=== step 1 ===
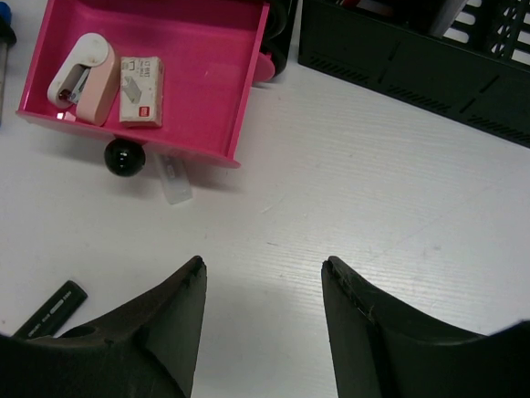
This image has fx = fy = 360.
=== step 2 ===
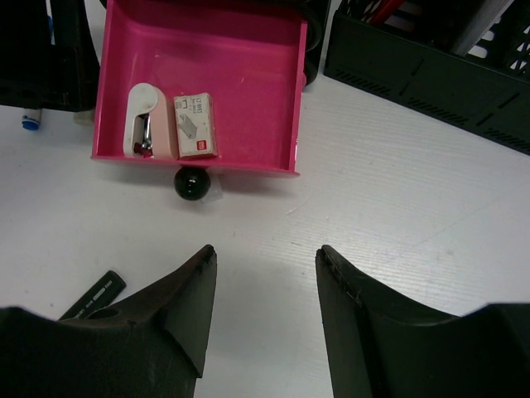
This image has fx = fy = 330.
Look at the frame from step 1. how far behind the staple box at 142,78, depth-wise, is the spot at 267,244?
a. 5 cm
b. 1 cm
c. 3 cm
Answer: a
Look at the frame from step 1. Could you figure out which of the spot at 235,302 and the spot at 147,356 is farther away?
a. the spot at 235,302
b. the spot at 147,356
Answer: a
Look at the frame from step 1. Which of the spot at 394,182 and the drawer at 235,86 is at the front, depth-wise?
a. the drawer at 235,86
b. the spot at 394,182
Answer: a
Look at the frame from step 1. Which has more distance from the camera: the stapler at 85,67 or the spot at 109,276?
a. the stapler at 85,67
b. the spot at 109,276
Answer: b
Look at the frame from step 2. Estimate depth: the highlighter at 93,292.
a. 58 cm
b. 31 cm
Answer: b
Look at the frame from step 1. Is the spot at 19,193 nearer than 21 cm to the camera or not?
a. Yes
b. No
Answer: b
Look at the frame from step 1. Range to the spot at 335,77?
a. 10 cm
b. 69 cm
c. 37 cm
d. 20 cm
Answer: c
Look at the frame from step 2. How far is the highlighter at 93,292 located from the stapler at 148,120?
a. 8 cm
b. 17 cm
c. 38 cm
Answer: b
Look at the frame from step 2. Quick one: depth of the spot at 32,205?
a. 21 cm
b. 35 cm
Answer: b
